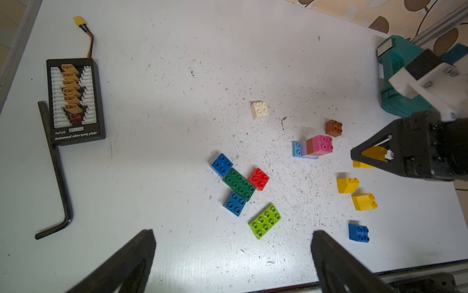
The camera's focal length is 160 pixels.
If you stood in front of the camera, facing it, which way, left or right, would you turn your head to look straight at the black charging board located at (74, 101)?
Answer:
right
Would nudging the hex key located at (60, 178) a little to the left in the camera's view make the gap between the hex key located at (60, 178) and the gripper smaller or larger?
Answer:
larger
